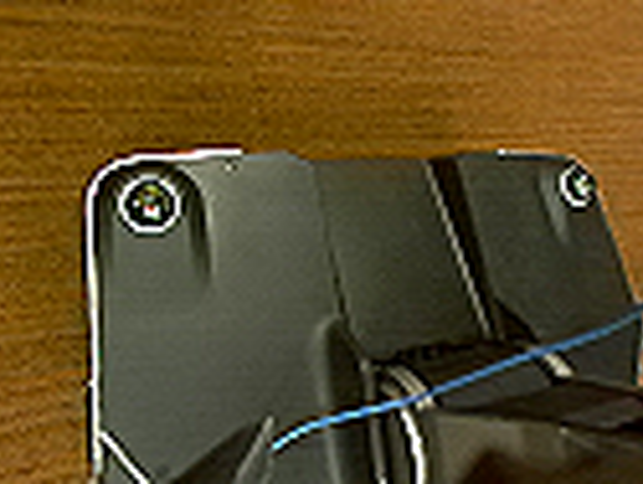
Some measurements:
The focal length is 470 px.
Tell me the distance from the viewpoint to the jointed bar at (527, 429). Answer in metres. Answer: Around 0.303 metres.
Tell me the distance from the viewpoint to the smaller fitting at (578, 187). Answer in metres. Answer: Around 0.618 metres.
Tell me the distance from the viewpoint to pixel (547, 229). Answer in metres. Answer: Around 0.594 metres.
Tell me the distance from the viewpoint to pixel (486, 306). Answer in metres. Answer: Around 0.541 metres.
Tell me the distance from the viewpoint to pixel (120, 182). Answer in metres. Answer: Around 0.439 metres.
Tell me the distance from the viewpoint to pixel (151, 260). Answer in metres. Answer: Around 0.434 metres.
